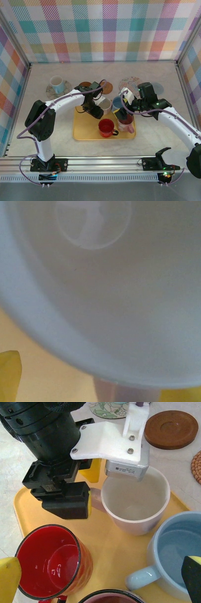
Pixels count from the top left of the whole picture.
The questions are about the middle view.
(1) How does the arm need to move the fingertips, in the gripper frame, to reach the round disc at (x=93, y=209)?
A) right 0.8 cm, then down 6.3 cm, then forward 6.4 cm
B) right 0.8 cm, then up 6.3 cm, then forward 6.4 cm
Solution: B
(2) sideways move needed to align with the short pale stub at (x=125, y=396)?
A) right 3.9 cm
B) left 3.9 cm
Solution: A
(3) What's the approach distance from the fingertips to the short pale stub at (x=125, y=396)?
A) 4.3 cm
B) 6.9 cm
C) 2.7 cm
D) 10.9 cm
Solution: A
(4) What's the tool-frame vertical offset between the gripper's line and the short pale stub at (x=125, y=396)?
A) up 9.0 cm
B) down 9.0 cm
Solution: B
